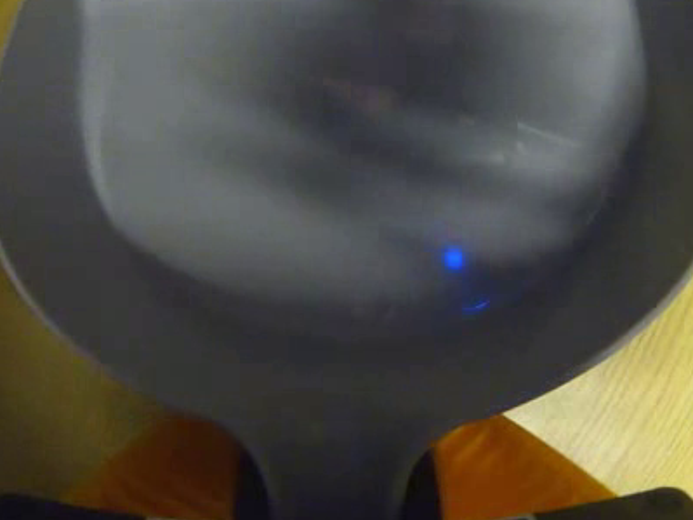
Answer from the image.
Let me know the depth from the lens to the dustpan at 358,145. Looking through the camera, the dustpan at 358,145 is about 15.2cm away.
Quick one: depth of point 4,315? In camera coordinates, point 4,315 has a depth of 17.4cm.
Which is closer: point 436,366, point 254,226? Of point 254,226 and point 436,366, the one nearer the lens is point 436,366.
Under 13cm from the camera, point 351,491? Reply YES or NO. YES
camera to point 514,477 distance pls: The distance from the camera to point 514,477 is 10.1cm.
